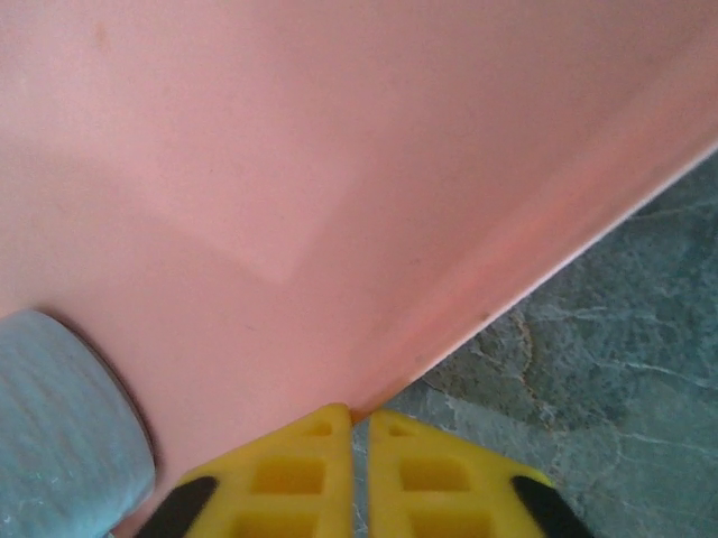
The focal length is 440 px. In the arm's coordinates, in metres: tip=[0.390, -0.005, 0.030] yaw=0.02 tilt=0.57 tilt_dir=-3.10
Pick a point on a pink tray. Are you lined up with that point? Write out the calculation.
Pink tray: pixel (275, 201)
Where the gripper would land: (396, 392)
Gap right in the image ~ -0.030 m
Gap up in the image ~ 0.043 m
Image right, in the arm's axes = (cos(yaw), sin(yaw)) = (cos(0.02), sin(0.02)) = (1.000, 0.020)
Image up, in the arm's axes = (-sin(yaw), cos(yaw)) = (-0.020, 1.000)
Move = gap right * image right + gap up * image up = -0.030 * (1.000, 0.020) + 0.043 * (-0.020, 1.000) = (-0.031, 0.042) m
Target = tip + move = (0.390, -0.005) + (-0.031, 0.042) = (0.359, 0.037) m
Distance to move = sqrt((-0.031)**2 + 0.042**2) = 0.052 m
Lined up (within 0.02 m)? 0.052 >= 0.02, so no
